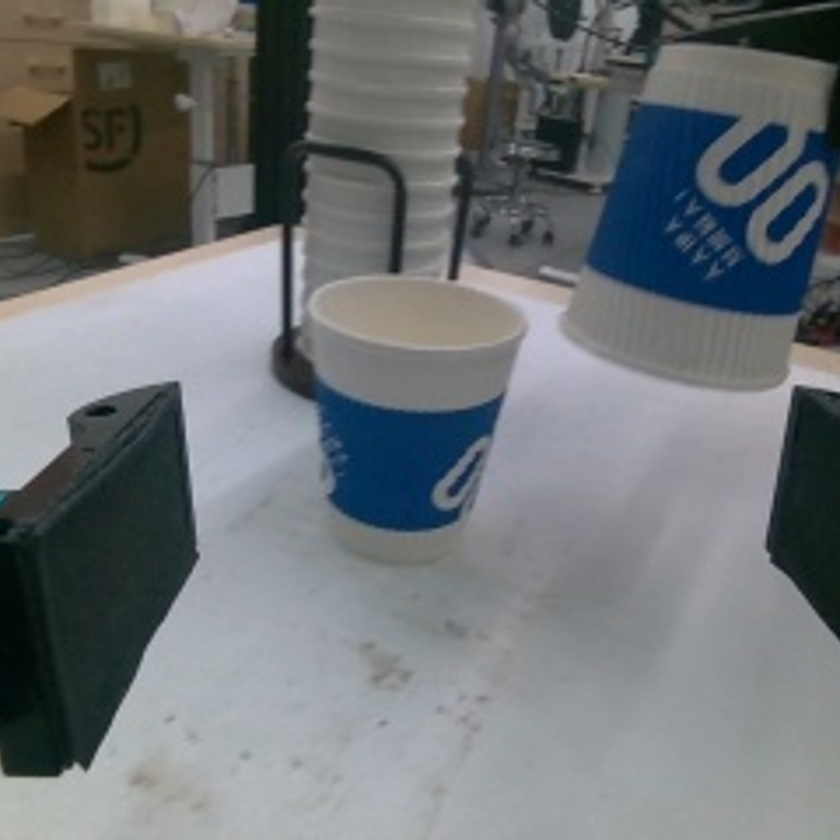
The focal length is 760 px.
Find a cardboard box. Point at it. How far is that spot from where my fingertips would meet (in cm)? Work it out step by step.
Where the fingertips would meet: pixel (478, 469), depth: about 11.4 cm
Cardboard box: pixel (106, 141), depth: about 246.9 cm
Forward = object depth - fingertip depth = 246.9 - 11.4 = 235.5 cm
Right of the fingertips: about -101.3 cm
Down from the fingertips: about -91.4 cm
Distance = sqrt(forward^2 + right^2 + down^2) = sqrt(235.5^2 + (-101.3)^2 + (-91.4)^2) = 272.2 cm
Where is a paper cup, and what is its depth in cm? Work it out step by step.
Pixel: (694, 278)
Opposite edges: (667, 376), (751, 50)
Size in pixels = sqrt((751 - 667)^2 + (376 - 50)^2) = 337 px
Physical size: about 9.2 cm
Distance from the camera = focal length * physical size / size in pixels = 760 * 9.2 / 337 = 20.7 cm
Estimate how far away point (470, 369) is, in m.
0.25
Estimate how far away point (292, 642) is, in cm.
24.8
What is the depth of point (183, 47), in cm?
221.6
